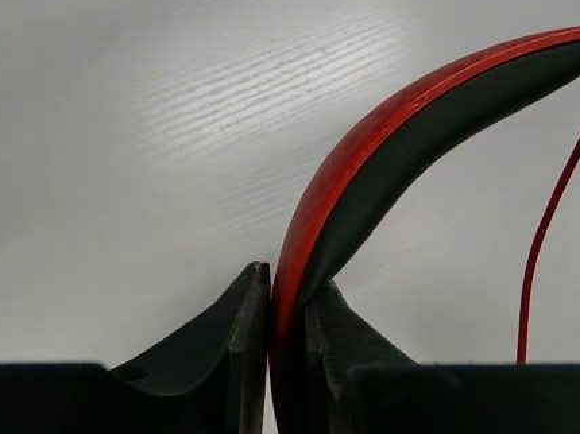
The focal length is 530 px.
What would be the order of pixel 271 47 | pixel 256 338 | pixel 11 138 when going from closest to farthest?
pixel 256 338 → pixel 11 138 → pixel 271 47

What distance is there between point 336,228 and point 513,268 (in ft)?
0.975

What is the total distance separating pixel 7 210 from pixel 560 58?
28.7 cm

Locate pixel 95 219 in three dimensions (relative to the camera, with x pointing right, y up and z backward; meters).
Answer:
(-0.112, -0.001, -0.308)

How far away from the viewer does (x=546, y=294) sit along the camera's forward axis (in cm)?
37.3

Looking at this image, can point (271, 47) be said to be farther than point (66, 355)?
Yes

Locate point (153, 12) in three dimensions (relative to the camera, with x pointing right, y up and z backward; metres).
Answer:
(-0.082, 0.123, -0.318)

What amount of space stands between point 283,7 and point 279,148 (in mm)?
91

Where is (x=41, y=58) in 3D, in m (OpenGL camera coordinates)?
(-0.142, 0.091, -0.304)

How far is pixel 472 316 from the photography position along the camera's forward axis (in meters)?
0.359

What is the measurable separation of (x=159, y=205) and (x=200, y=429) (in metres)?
0.268

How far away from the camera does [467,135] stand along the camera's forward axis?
11.5 centimetres

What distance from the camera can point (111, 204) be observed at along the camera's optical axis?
0.310 metres

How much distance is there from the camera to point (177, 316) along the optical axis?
0.316m

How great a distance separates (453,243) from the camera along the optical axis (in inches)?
14.08

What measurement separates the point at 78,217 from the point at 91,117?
0.191 feet

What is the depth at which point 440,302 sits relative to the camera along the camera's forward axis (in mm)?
354

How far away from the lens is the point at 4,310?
29.5cm

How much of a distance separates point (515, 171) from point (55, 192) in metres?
0.302

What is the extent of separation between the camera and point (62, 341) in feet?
0.990

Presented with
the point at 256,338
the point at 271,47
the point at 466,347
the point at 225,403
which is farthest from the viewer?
the point at 466,347

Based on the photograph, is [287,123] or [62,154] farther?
[287,123]
